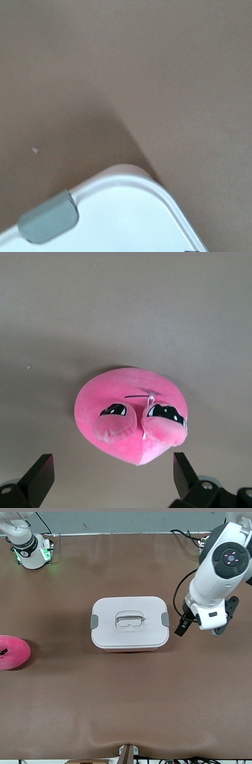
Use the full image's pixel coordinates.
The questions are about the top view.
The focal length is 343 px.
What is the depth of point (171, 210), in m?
0.338
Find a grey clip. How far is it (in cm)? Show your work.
Pixel: (49, 217)
Edges: (39, 204), (58, 235)
Span in pixels = √((58 - 39)² + (235 - 204)²) = 36 px
Actual span ≈ 3.7 cm
Distance = focal length · actual span / span in pixels = 343 · 3.7 / 36 = 35.3 cm
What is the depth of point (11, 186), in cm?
51.4
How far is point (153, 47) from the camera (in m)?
0.456
